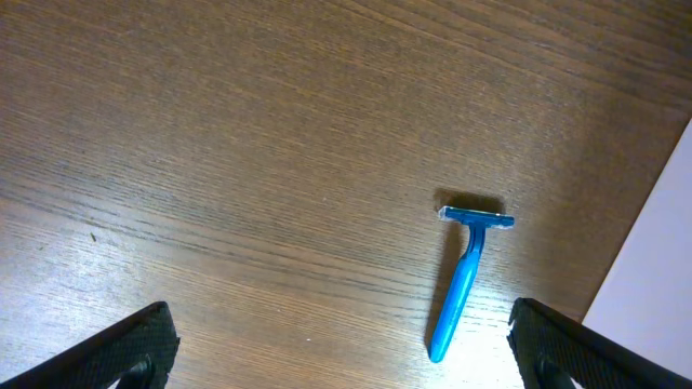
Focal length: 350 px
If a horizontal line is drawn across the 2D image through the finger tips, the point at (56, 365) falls below it.
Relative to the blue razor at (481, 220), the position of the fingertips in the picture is lower.
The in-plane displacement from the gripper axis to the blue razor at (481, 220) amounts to 3.1 inches right and 1.2 inches down.
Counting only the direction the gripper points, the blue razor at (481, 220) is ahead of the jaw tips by 4.2 inches.
